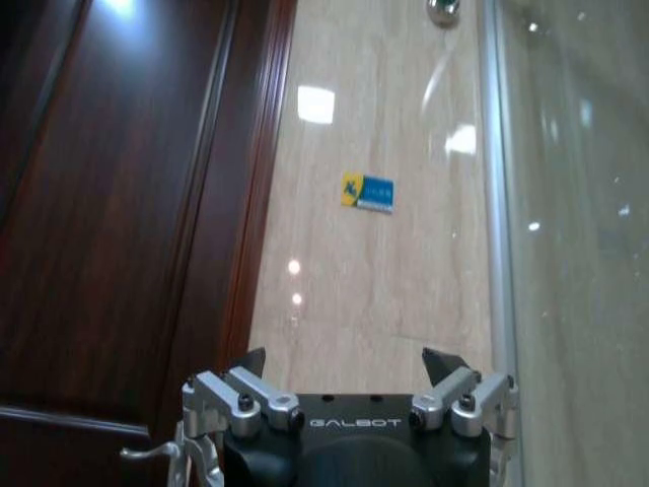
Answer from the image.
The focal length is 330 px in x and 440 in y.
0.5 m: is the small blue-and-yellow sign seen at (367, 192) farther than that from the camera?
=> yes
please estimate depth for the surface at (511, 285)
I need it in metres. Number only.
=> 0.674
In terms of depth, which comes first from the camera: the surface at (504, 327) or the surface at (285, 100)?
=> surface at (504, 327)
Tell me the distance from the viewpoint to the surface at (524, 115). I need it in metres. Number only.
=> 0.773
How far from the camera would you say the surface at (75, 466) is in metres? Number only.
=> 0.627
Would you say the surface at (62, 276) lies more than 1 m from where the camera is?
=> no
